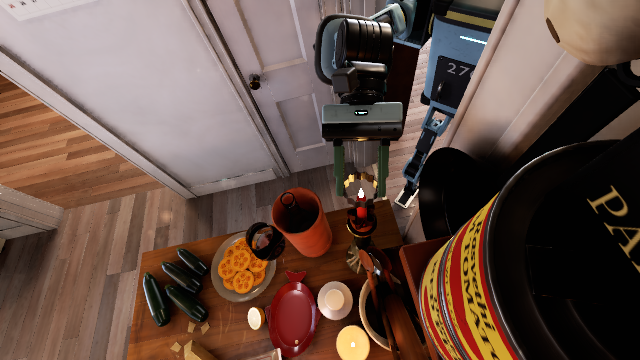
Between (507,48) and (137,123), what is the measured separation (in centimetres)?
158.4

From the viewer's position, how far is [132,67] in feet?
3.653

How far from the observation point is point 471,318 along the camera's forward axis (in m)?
0.094

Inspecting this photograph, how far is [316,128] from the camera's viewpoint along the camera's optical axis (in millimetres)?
1665

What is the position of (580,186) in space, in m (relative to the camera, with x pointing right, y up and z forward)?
(0.065, -0.002, 0.068)

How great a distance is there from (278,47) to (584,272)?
126.2 cm

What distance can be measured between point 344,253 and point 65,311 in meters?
2.142

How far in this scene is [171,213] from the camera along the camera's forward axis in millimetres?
2049

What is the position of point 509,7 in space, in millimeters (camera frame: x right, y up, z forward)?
(162, 147, 231)

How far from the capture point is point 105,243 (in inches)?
79.25

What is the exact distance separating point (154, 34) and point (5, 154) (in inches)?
116.26

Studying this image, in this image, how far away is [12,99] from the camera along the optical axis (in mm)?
3051

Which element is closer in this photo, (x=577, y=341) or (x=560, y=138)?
(x=577, y=341)

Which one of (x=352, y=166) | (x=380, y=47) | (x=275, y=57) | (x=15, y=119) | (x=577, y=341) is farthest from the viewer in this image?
(x=15, y=119)

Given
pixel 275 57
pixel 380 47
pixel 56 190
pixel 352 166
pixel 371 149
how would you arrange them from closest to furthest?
pixel 380 47, pixel 275 57, pixel 371 149, pixel 352 166, pixel 56 190

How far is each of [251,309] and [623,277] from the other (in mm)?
833

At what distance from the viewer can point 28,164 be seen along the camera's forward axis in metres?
2.526

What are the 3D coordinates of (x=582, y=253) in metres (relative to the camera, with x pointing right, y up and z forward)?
(0.069, -0.019, 0.071)

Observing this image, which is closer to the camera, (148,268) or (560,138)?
(560,138)

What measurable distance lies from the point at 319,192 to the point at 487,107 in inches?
65.75

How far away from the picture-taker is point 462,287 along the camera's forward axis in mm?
100

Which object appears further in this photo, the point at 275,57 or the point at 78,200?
the point at 78,200

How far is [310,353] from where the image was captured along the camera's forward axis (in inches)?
28.62
